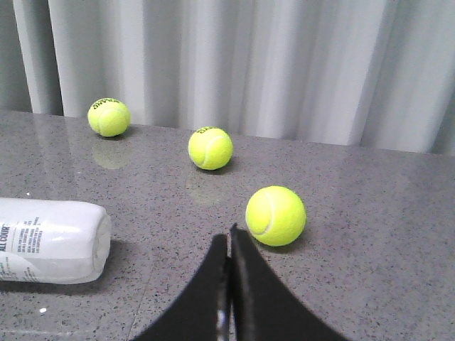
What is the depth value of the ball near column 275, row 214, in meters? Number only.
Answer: 0.369
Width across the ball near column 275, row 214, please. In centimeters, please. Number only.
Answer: 6.6
